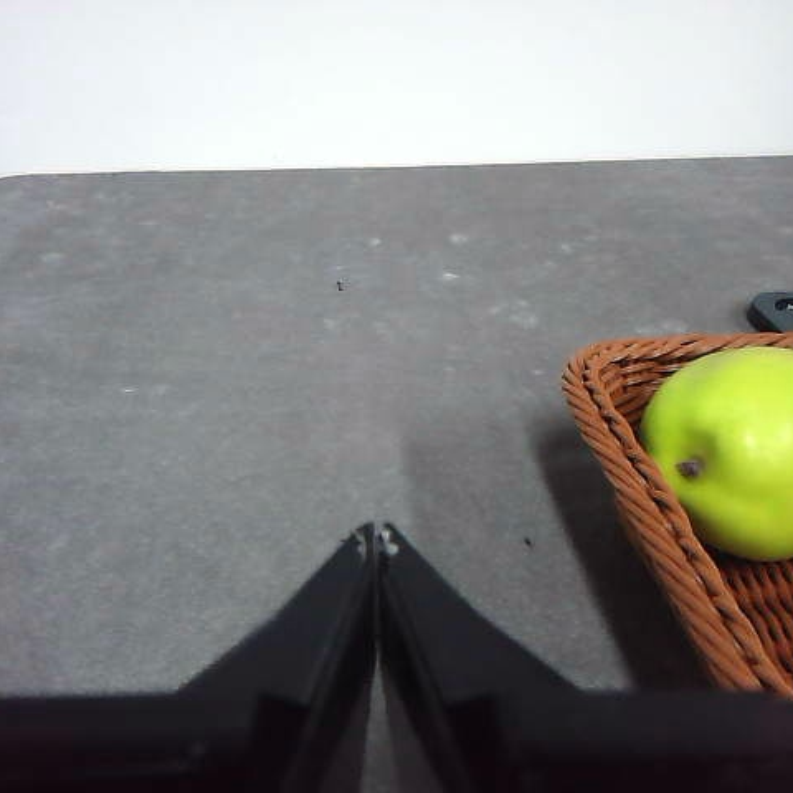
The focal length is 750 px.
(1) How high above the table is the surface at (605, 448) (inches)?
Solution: 2.5
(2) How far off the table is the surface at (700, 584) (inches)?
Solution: 2.6
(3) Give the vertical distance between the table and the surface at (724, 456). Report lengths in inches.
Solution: 2.7
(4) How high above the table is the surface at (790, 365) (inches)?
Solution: 3.4
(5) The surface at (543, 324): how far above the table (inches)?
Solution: 0.0
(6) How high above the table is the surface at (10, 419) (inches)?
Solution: 0.0
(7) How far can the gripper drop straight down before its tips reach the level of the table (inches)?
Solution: 4.8
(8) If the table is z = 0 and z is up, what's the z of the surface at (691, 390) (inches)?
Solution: 3.1
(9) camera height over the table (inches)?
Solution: 8.6
